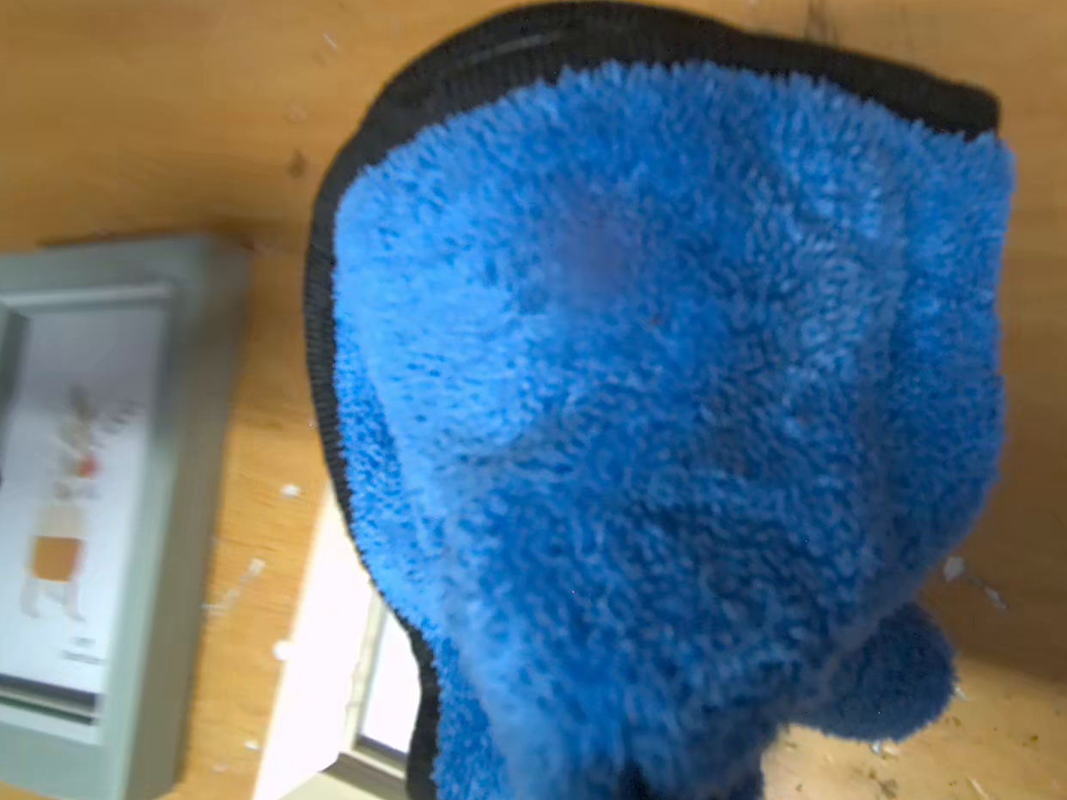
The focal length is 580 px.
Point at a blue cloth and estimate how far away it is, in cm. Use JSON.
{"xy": [667, 285], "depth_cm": 7.2}
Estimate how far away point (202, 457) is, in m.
0.22
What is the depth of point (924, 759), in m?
0.14
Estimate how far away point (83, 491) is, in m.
0.23
